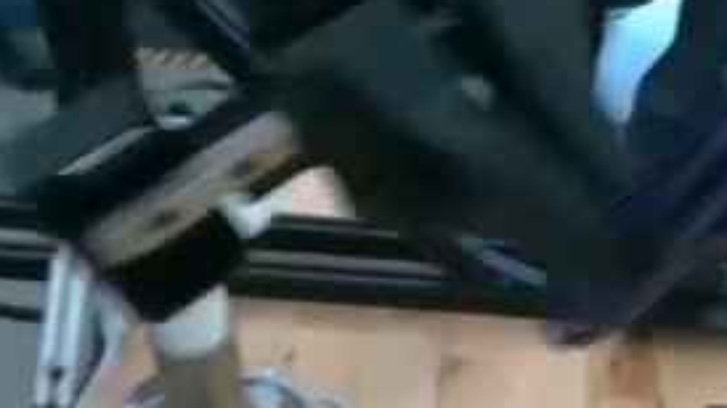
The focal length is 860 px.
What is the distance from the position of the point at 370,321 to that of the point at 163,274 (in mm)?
362

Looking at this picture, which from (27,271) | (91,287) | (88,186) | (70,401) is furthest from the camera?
(27,271)

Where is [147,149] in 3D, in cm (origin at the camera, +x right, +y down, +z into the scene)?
(-4.3, -1.1, 19.2)

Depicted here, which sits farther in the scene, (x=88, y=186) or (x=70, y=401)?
(x=70, y=401)

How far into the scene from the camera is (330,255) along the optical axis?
1.984 ft

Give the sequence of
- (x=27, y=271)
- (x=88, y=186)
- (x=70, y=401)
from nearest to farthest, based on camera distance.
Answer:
(x=88, y=186) → (x=70, y=401) → (x=27, y=271)

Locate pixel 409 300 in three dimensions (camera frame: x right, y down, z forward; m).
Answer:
(0.032, 0.064, 0.571)

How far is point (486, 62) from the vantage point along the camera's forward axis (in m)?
0.186

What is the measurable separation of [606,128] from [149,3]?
0.369 metres

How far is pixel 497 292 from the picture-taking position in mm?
562

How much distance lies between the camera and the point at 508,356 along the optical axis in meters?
0.529

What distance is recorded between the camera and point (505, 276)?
56.1cm

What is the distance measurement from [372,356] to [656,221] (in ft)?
1.319

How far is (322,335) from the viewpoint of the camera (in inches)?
21.73

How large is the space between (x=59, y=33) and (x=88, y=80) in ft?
0.094

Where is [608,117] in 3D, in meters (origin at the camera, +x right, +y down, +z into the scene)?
(0.049, -0.018, 0.170)

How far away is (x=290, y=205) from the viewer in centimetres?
65.5

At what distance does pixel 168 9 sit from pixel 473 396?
0.877ft

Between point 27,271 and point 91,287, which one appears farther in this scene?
point 27,271

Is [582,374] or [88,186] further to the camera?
[582,374]

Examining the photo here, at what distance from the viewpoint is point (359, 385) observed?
512mm

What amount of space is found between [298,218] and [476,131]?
467 mm

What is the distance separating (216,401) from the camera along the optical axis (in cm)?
43.3
